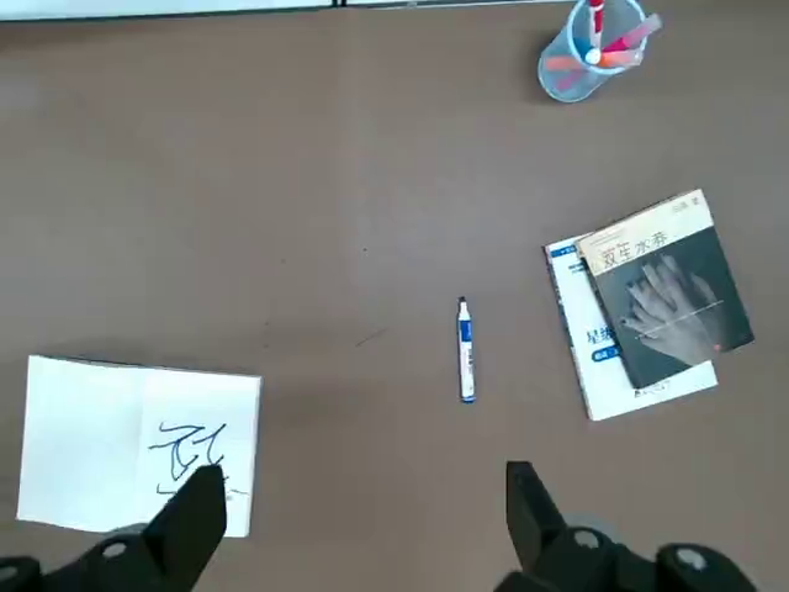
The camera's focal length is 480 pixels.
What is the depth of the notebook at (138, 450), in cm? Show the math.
Actual size ≈ 19.9 cm
Edges: (133, 521), (145, 368)
Size in the image = sqrt((145 - 133)^2 + (521 - 368)^2) = 153 px
Distance = focal length * actual size / size in the image = 480 * 19.9 / 153 = 62.4 cm
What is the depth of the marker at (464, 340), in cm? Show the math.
Actual size ≈ 13.5 cm
Edges: (462, 297), (468, 402)
Size in the image = sqrt((468 - 462)^2 + (402 - 297)^2) = 105 px
Distance = focal length * actual size / size in the image = 480 * 13.5 / 105 = 61.7 cm
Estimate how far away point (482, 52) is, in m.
0.605
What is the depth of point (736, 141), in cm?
62.0
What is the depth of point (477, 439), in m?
0.625
